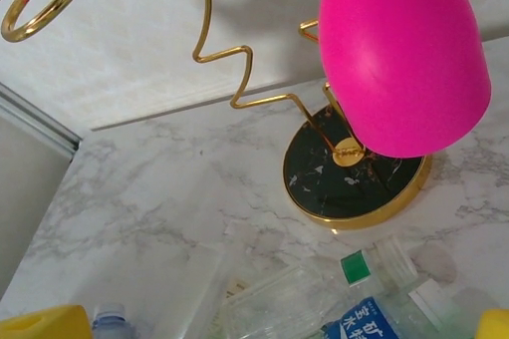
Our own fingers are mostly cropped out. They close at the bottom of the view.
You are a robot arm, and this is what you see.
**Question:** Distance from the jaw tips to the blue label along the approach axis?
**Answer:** 4.7 in.

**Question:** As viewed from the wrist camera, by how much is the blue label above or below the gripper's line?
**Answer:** 5.1 in down.

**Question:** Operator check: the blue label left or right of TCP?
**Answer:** Right.

